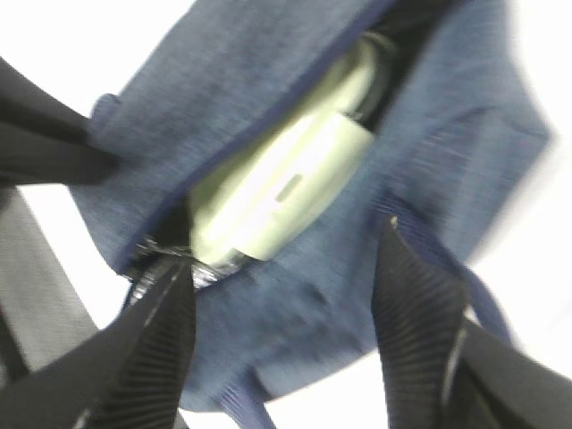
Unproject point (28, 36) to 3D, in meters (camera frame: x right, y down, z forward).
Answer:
(-0.259, -0.162, 0.441)

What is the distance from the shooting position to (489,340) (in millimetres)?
80

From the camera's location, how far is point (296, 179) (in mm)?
194

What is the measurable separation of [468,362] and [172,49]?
6.84 inches

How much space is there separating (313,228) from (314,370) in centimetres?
6.4

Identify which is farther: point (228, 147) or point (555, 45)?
point (555, 45)

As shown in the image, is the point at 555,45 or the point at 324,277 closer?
the point at 324,277

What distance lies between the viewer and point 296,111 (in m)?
0.194

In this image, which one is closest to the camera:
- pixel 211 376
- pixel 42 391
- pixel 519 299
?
pixel 42 391

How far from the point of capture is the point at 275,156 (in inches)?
7.76

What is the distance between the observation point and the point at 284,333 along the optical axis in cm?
18.9

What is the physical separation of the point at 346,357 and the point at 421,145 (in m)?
0.094

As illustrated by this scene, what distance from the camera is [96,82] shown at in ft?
1.308

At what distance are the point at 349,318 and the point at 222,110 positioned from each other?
0.105 metres

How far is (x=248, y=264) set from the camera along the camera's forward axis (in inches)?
8.61

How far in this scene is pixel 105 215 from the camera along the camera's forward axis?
0.226 metres

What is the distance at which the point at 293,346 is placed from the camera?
185 mm

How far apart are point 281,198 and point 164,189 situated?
5.9cm

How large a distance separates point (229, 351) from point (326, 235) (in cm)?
6.7

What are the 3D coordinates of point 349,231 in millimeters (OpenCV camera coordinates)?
(28, 15, 195)

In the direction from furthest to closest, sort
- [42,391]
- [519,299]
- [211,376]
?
[519,299]
[211,376]
[42,391]

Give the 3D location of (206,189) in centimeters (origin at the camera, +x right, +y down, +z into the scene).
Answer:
(-4.2, -0.4, 22.6)
